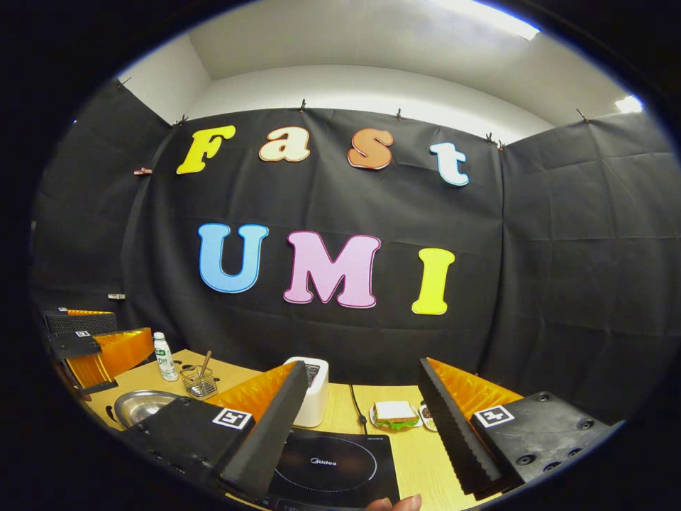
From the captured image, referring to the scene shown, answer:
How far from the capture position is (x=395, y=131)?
110.2 cm

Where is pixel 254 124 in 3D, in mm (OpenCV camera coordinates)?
(-506, -832, 1021)

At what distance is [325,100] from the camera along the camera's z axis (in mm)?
1167

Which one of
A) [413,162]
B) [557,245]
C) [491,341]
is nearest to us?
[557,245]

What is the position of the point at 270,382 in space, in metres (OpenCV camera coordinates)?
(-0.043, 0.083, 0.110)

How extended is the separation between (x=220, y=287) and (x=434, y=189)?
3.671 feet

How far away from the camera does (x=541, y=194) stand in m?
0.79

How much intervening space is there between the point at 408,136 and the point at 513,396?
136.6 centimetres

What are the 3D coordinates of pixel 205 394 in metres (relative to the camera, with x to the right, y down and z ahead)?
(-0.434, 0.475, 0.480)

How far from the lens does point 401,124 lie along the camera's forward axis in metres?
1.12

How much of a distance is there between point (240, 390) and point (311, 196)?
965 mm

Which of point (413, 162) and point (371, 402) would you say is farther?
point (413, 162)

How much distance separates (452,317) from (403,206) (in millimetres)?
614

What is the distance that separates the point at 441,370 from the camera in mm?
111

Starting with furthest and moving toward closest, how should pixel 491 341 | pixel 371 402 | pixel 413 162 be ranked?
pixel 413 162 > pixel 491 341 > pixel 371 402

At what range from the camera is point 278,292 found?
0.91 m

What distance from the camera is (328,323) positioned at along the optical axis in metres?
0.89

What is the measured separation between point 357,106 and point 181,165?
114.1cm

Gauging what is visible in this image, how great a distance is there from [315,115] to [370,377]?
1.55 meters

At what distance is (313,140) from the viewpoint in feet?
3.38

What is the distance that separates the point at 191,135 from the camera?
0.97 m

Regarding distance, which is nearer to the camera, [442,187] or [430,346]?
[430,346]
